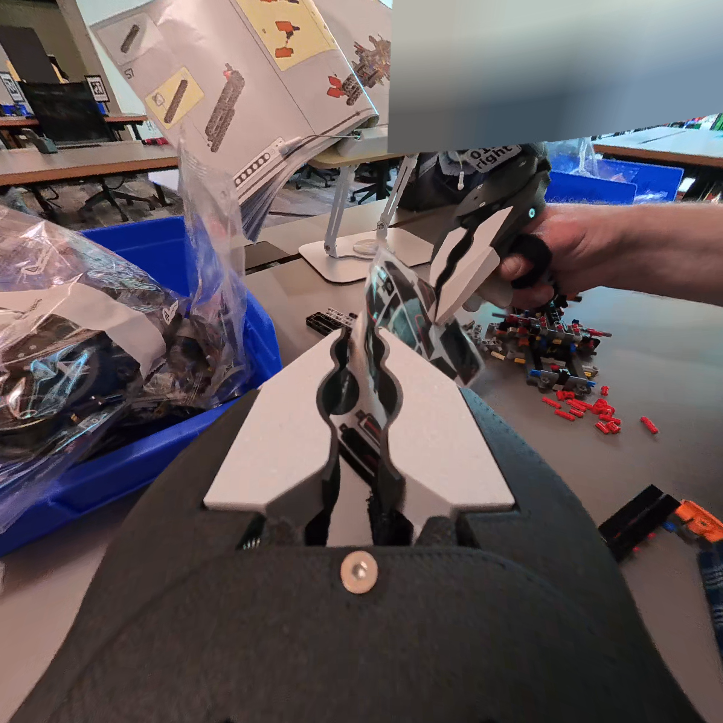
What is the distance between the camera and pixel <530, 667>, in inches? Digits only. 1.6
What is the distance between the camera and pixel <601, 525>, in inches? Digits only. 7.7
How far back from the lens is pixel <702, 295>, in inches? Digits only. 10.0
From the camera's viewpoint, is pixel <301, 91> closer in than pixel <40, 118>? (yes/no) Yes.
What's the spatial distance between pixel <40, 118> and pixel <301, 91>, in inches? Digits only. 147.7
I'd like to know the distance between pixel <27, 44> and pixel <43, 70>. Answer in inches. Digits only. 6.3
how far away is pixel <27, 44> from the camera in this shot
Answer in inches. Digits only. 100.8
